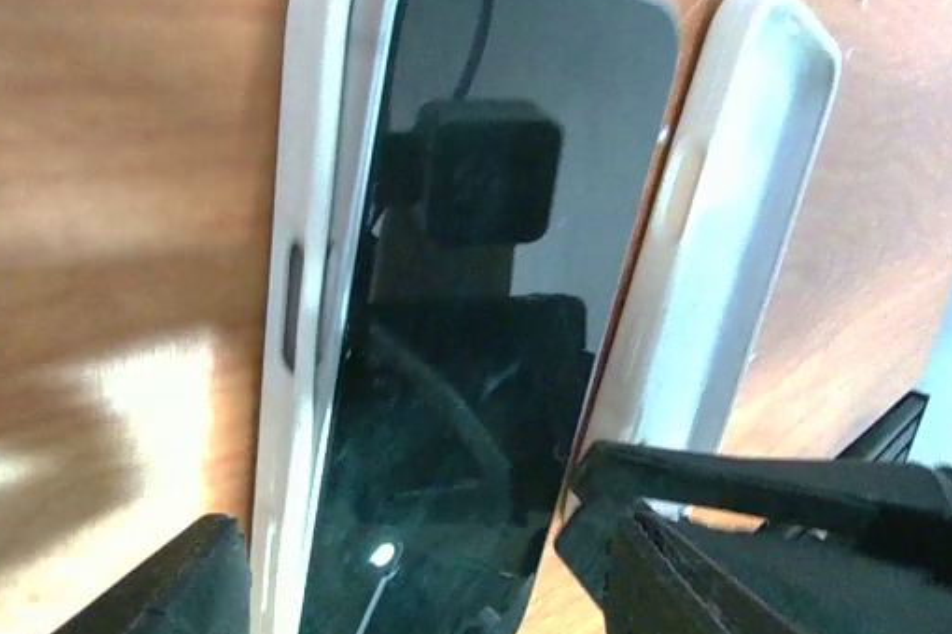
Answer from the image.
**Sliding the white case @ [766, 79] straight sideways out of the frame, which way is the longer trip, left or right?**
Left

**Would turning the camera left reduce the error in centring the white case @ [766, 79]?**
No

